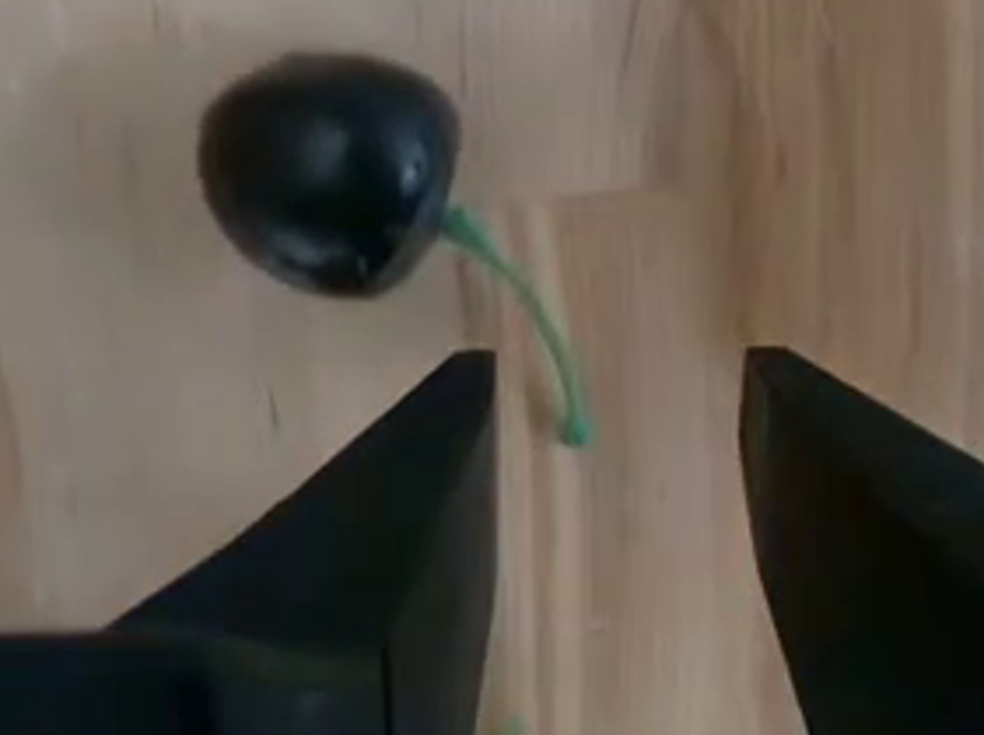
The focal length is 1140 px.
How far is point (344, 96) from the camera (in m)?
0.111
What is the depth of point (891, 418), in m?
0.090
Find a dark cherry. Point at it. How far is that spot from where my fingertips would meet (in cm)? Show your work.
Where the fingertips would meet: pixel (632, 398), depth ≈ 10.9 cm
Dark cherry: pixel (330, 173), depth ≈ 10.9 cm
Ahead = object depth − fingertip depth = 10.9 − 10.9 = 0.0 cm
Right of the fingertips ≈ -2.9 cm
Down from the fingertips ≈ -2.2 cm
Straight-line distance = √(ahead² + right² + down²) = √(0.0² + (-2.9)² + (-2.2)²) = 3.6 cm
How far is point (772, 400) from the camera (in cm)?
9.5
